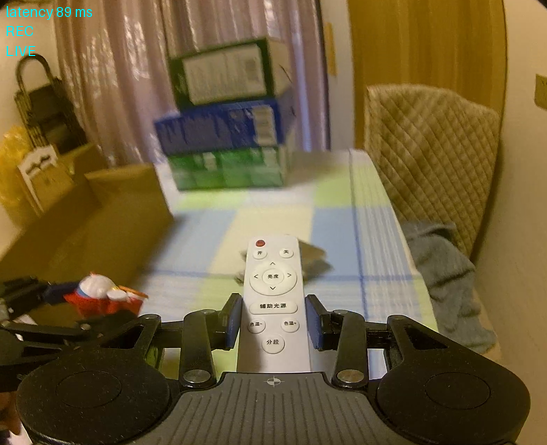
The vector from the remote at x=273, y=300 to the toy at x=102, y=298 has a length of 14 centimeters.
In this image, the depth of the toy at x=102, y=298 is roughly 17 centimeters.
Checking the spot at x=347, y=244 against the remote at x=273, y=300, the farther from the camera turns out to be the spot at x=347, y=244.
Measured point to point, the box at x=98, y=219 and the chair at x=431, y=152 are 74 centimeters apart.
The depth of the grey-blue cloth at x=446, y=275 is 55 centimeters.
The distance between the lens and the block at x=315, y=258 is 34 centimeters.
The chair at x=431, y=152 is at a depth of 59 centimeters.
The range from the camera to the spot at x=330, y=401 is 5 centimeters.
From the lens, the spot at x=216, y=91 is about 45 centimeters away.
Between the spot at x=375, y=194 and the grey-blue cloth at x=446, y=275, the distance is 30 centimeters.
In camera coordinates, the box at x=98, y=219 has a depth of 31 centimeters.
